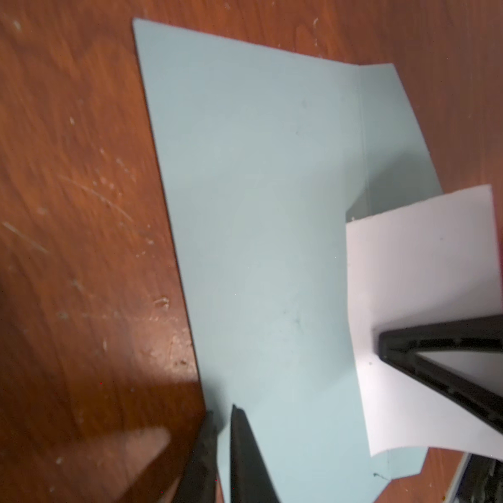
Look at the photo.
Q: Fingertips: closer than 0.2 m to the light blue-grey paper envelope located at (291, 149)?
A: yes
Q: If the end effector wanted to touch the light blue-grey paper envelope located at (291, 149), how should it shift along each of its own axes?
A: 0.030 m right, then 0.074 m up, then 0.065 m forward
